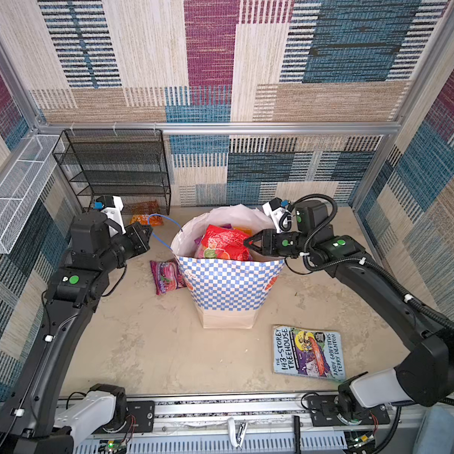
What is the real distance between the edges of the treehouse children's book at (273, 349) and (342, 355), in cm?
19.7
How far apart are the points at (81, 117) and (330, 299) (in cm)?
102.7
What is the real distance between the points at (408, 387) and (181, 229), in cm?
58.9
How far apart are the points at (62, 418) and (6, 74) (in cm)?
88.9
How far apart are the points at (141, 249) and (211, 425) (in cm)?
49.6
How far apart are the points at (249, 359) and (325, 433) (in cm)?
25.5
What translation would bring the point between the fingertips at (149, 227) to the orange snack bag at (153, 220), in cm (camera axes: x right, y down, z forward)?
-7.8, -4.3, 45.9
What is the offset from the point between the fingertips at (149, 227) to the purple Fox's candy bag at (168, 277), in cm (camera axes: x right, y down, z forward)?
0.9, 16.2, 27.1
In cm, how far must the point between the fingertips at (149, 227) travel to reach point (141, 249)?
11.0
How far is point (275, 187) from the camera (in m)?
1.222
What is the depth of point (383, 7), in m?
0.741
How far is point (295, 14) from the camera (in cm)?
74.4
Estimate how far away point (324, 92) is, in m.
0.913
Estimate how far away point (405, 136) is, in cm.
97.1
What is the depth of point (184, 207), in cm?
127.4
